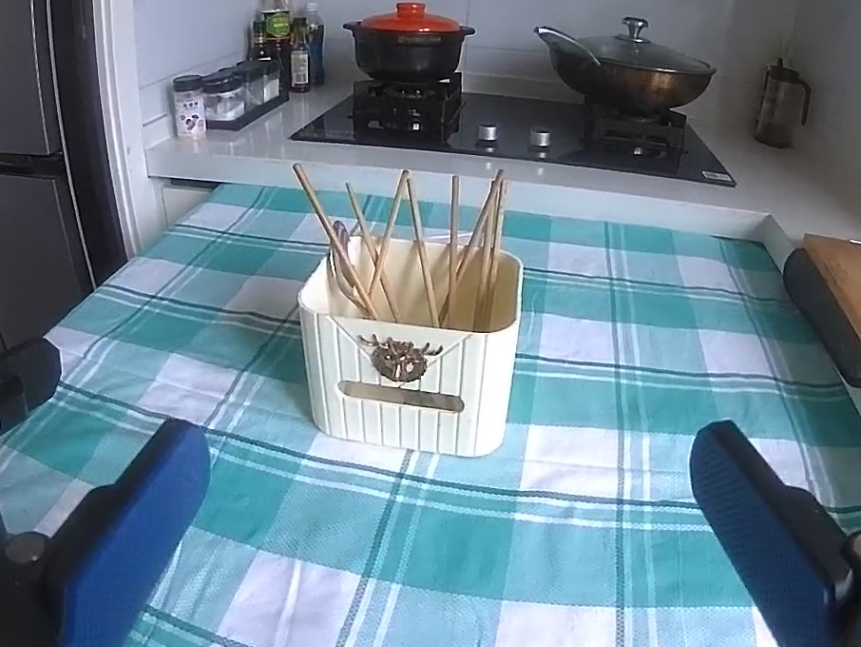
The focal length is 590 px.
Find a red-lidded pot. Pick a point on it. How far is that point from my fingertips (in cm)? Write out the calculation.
Where the fingertips would meet: at (452, 410), depth ≈ 12.9 cm
Red-lidded pot: at (407, 44), depth ≈ 101.2 cm
Ahead = object depth - fingertip depth = 101.2 - 12.9 = 88.3 cm
Right of the fingertips ≈ -7.4 cm
Down from the fingertips ≈ -40.6 cm
Total distance = √(ahead² + right² + down²) = √(88.3² + (-7.4)² + (-40.6)²) = 97.5 cm
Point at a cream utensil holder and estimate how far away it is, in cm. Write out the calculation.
Position in the image: (407, 382)
Edges: (302, 333), (514, 357)
Size in pixels = √((514 - 302)² + (357 - 333)²) = 213 px
Physical size ≈ 15.6 cm
Depth = focal length × physical size / size in pixels = 590 × 15.6 / 213 = 43.2 cm
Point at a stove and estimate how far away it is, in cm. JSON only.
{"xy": [449, 121], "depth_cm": 109.3}
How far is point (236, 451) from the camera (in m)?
0.437
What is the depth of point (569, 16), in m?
1.253
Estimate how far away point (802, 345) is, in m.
0.584
